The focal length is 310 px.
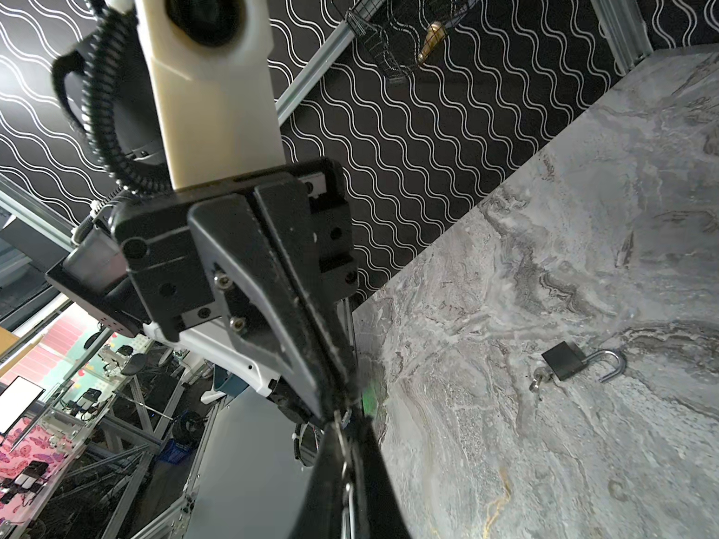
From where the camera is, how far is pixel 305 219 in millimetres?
113

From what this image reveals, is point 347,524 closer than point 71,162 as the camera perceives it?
Yes

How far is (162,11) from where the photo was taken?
84 millimetres

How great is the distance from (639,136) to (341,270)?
538 mm

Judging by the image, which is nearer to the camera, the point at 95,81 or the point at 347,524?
the point at 347,524

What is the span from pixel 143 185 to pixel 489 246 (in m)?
0.515

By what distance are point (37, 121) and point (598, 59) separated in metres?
1.047

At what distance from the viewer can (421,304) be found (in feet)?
1.884

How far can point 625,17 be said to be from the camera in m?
0.562

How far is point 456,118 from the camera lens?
626 millimetres

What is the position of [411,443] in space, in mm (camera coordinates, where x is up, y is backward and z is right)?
(-215, -422, 68)

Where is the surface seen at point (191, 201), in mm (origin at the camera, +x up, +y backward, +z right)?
(24, -113, -63)

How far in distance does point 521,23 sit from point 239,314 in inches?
27.84

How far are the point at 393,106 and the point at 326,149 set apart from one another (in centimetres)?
15.1

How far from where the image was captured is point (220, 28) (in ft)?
0.303

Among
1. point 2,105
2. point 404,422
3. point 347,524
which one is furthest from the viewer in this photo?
point 2,105

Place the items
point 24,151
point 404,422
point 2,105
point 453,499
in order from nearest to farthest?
point 453,499 < point 404,422 < point 2,105 < point 24,151

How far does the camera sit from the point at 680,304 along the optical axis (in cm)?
31.0

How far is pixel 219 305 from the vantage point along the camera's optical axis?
0.131 metres

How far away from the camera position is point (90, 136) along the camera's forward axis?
0.410ft

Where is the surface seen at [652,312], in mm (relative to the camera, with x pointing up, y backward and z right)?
(-39, -323, 290)

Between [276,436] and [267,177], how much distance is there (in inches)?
24.68

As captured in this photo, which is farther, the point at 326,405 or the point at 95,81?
the point at 95,81
